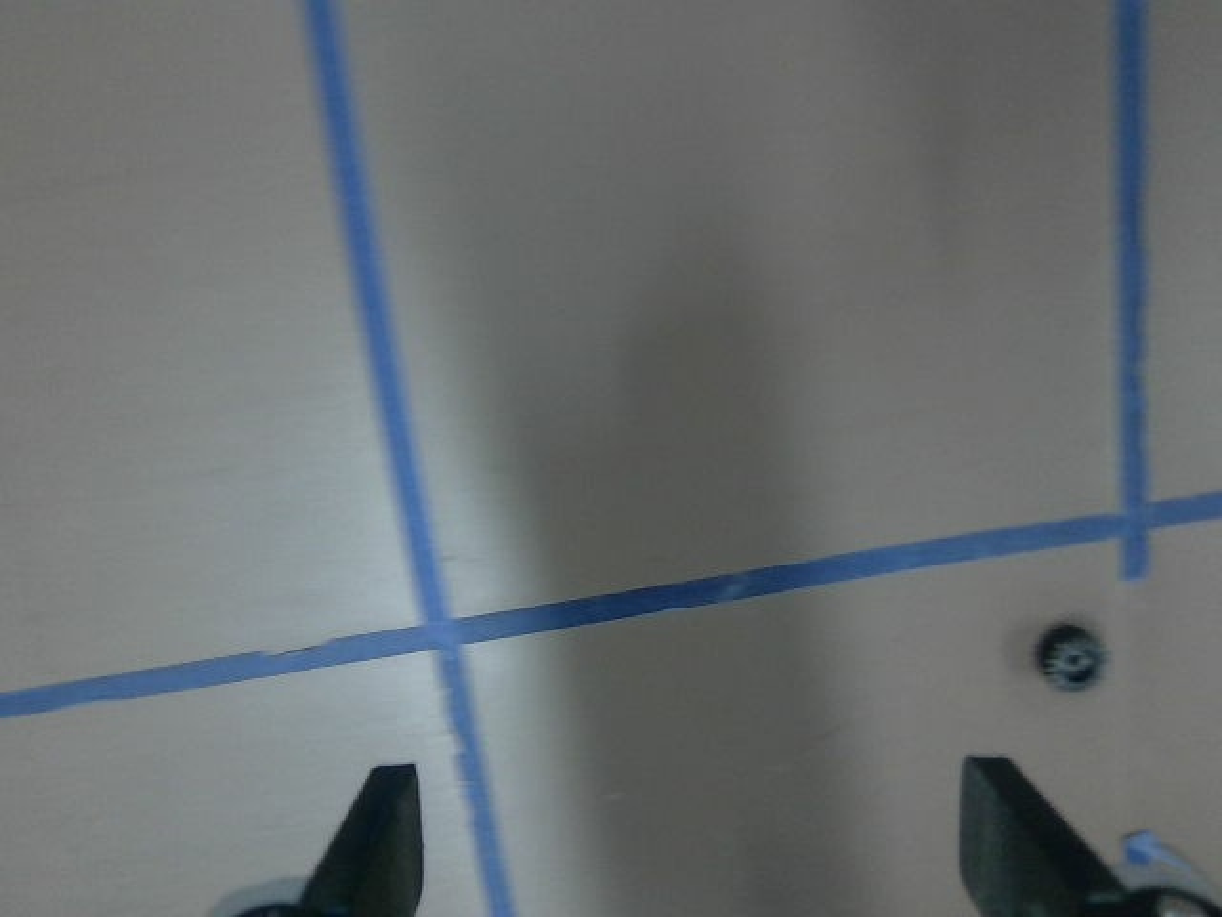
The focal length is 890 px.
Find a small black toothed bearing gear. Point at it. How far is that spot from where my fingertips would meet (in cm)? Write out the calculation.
Where the fingertips would meet: pixel (684, 779), depth ≈ 16.0 cm
Small black toothed bearing gear: pixel (1072, 658), depth ≈ 31.4 cm
Ahead = object depth − fingertip depth = 31.4 − 16.0 = 15.4 cm
Right of the fingertips ≈ 14.9 cm
Down from the fingertips ≈ 1.2 cm
Straight-line distance = √(ahead² + right² + down²) = √(15.4² + 14.9² + 1.2²) = 21.5 cm
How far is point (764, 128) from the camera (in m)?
0.278
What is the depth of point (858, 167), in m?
0.280
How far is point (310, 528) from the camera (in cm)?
30.7
